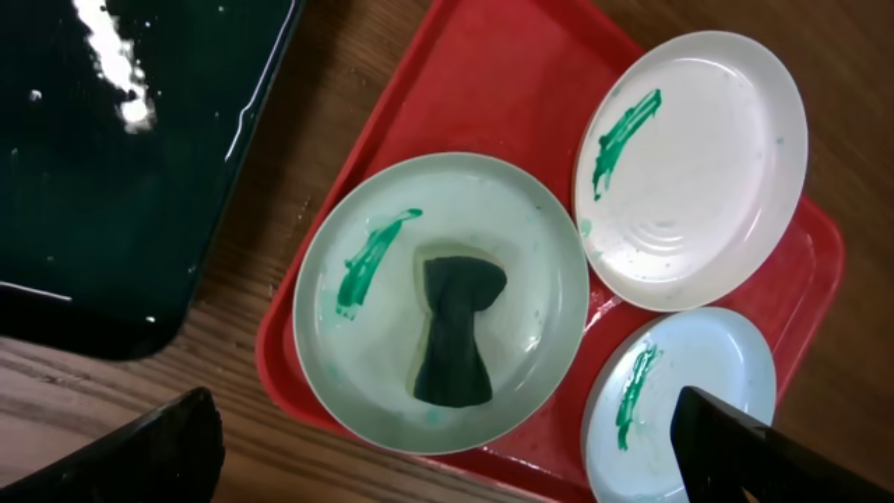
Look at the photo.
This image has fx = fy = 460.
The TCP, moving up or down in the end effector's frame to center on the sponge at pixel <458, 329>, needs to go 82 mm down.
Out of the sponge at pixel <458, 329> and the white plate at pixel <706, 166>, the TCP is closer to the sponge.
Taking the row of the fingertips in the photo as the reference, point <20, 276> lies above it.
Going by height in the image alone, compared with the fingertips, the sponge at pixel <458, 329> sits higher.
